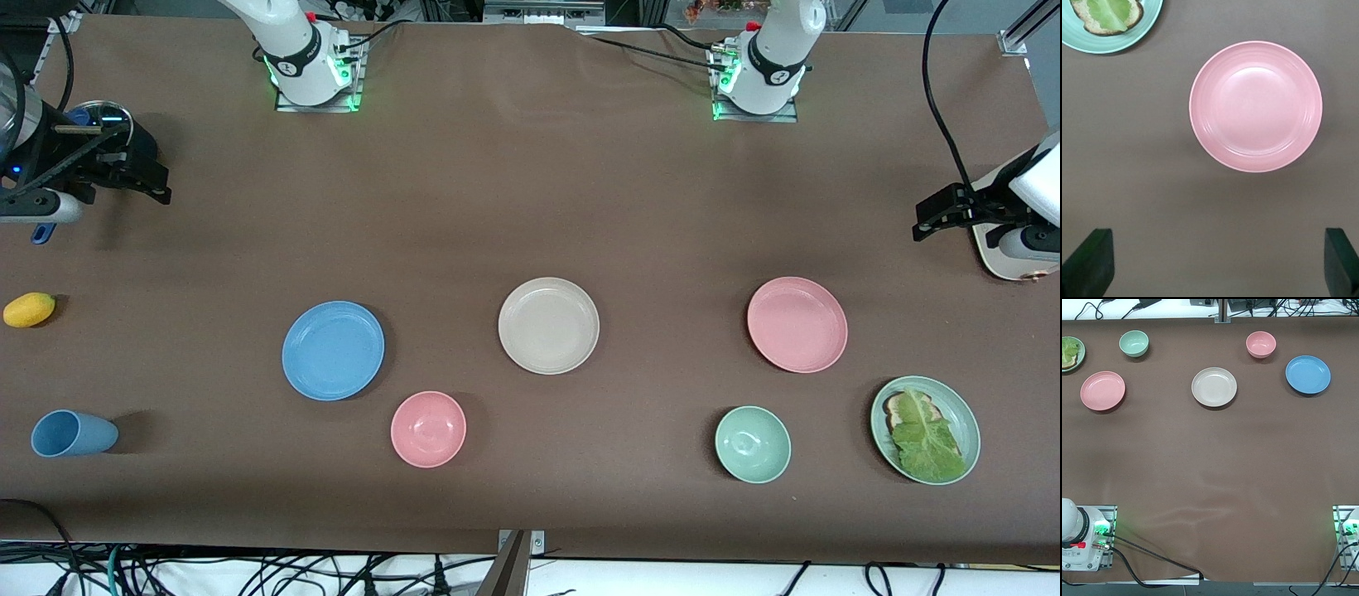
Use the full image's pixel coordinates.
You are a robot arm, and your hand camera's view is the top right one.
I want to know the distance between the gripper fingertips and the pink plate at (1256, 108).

39.5 cm.

